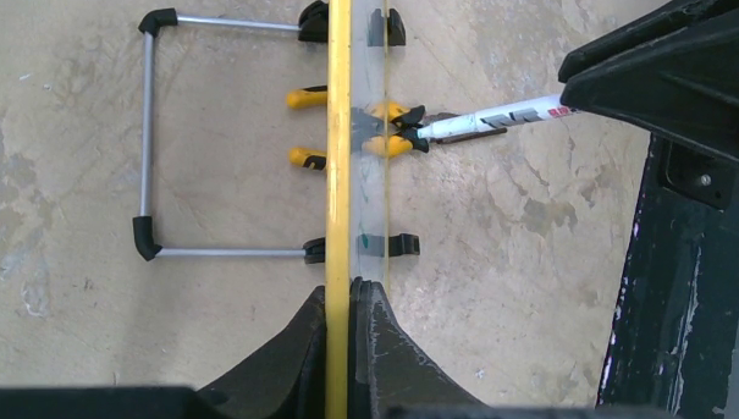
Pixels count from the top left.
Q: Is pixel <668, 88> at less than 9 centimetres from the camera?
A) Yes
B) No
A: B)
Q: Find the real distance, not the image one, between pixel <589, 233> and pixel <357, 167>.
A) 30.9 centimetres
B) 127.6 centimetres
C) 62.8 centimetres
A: A)
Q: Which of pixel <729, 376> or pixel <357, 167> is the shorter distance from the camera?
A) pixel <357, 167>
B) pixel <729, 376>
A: A)
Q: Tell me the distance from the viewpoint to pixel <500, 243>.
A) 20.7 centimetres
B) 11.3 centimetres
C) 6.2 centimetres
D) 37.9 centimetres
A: D)
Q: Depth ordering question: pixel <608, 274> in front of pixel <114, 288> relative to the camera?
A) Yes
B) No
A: B)
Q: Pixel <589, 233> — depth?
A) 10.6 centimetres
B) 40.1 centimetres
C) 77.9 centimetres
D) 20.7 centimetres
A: B)
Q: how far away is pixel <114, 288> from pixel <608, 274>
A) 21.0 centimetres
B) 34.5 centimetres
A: B)
